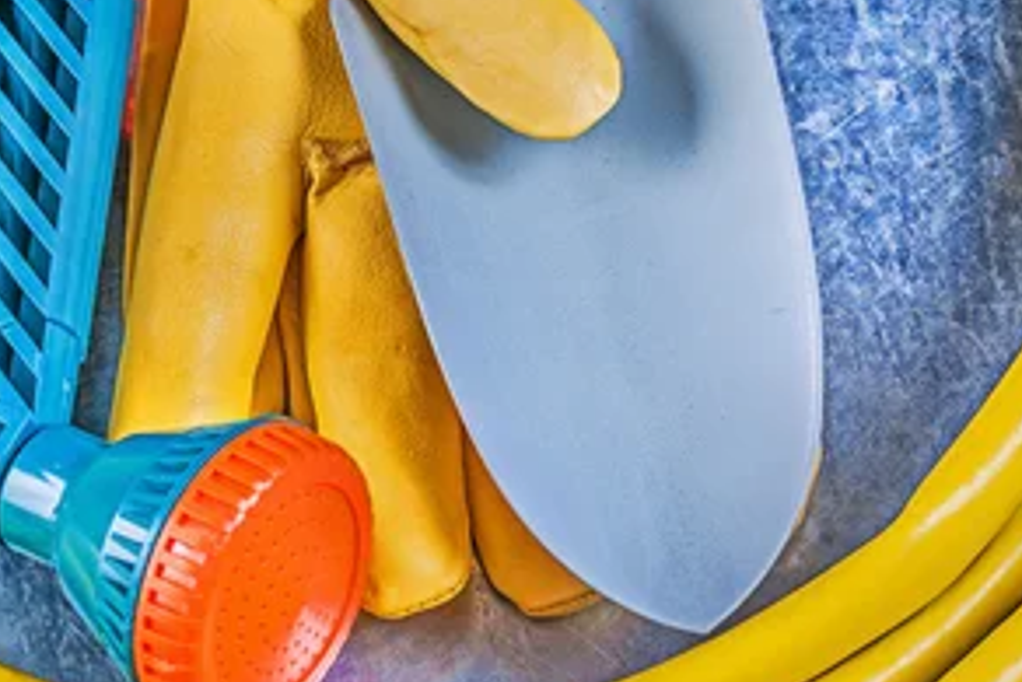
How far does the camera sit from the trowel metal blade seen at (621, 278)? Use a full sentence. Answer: The trowel metal blade seen at (621, 278) sits 64 centimetres from the camera.
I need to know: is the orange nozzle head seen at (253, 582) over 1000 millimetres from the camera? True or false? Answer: False
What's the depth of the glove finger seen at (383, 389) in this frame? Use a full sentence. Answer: The depth of the glove finger seen at (383, 389) is 65 centimetres.
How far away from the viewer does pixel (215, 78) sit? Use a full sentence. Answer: Seen from the camera, pixel (215, 78) lies at a depth of 66 centimetres.
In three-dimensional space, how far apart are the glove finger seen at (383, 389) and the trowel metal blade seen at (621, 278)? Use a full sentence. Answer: distance from the glove finger seen at (383, 389) to the trowel metal blade seen at (621, 278) is roughly 5 centimetres
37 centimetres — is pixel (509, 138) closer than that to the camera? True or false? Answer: False
